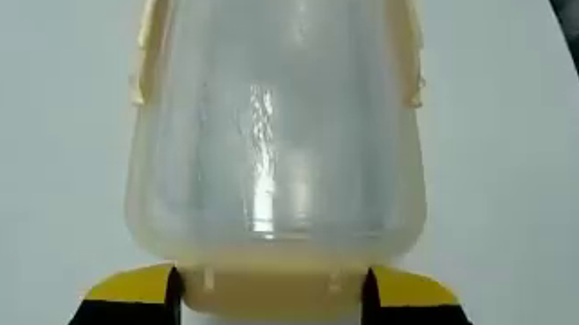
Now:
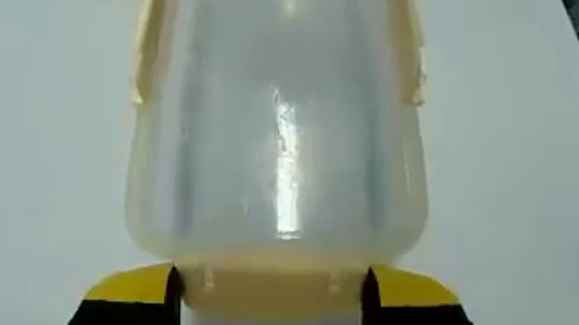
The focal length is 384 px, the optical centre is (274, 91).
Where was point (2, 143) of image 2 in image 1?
[26, 134]
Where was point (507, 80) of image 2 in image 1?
[495, 77]
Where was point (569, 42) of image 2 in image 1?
[559, 48]
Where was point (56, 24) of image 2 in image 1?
[78, 26]
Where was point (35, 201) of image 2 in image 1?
[56, 186]
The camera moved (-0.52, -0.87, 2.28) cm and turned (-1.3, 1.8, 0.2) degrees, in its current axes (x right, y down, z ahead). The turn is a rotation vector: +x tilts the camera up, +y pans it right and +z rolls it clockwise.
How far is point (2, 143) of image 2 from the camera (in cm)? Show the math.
In image 1: (26, 134)
Lens distortion: too large to triangulate
Estimated depth: about 21.7 cm
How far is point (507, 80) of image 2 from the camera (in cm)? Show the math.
In image 1: (495, 77)
Lens distortion: too large to triangulate
Estimated depth: about 21.6 cm
